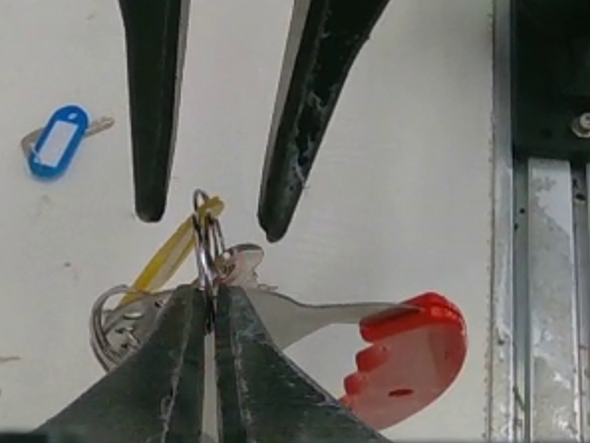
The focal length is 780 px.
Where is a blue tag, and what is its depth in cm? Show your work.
Location: (62, 136)
Edge pixels: (38, 178), (77, 108)
Size in pixels = sqrt((77 - 38)**2 + (178 - 108)**2) = 80 px
Physical size ~ 4.7 cm
Distance from the camera = focal length * physical size / size in pixels = 780 * 4.7 / 80 = 45.8 cm
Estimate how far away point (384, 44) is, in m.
0.45
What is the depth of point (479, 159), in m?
0.41
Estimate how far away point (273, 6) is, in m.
0.47
